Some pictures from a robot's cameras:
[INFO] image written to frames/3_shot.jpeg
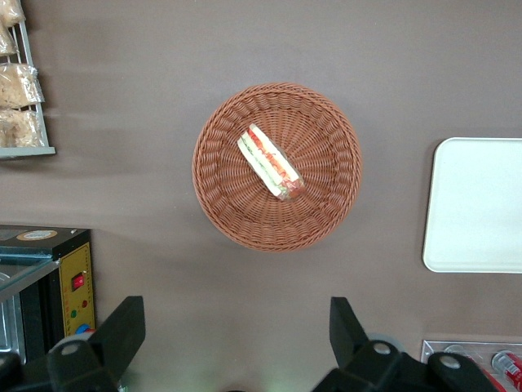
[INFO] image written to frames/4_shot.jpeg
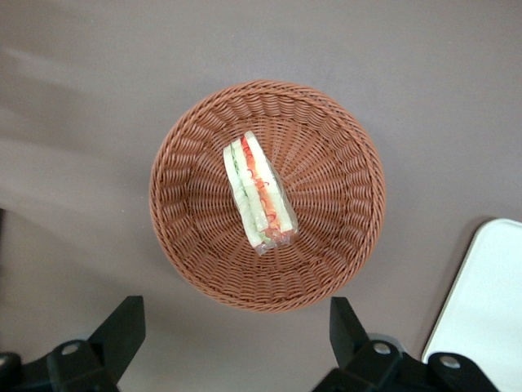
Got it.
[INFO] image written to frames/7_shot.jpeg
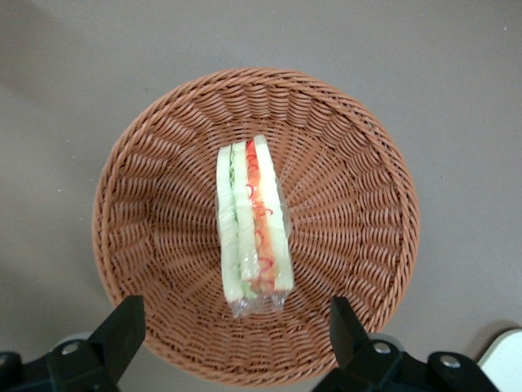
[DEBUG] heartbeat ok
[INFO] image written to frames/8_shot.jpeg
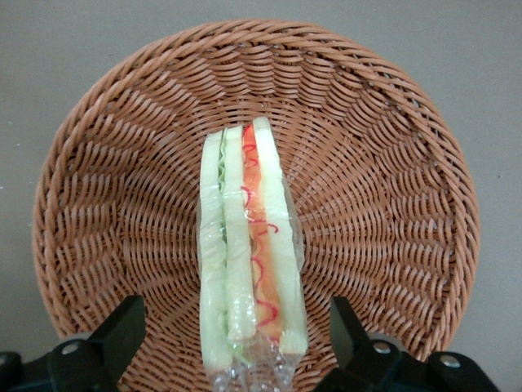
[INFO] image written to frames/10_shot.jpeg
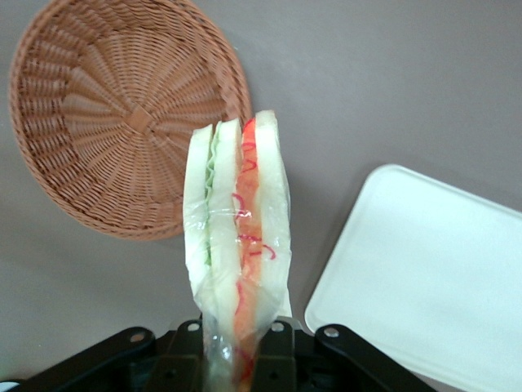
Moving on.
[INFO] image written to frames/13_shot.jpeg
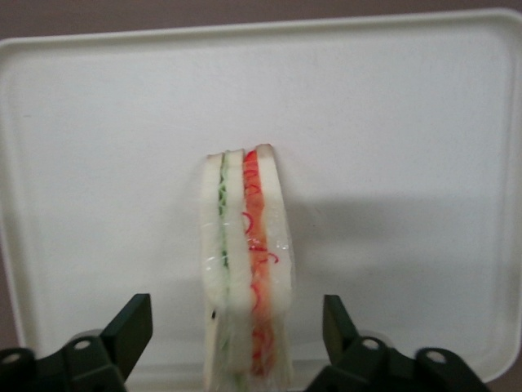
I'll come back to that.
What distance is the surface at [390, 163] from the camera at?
22.5 cm.

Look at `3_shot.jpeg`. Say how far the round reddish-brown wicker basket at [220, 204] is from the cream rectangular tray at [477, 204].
49.5 cm.

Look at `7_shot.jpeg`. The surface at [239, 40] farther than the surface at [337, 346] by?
18.2 cm.

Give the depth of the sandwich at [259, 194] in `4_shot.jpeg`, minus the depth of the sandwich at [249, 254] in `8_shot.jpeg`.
18.5 cm.

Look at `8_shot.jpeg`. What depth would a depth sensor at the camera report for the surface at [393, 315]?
24.0 cm.

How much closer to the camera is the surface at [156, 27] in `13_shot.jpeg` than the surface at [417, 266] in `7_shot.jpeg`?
13.1 cm.

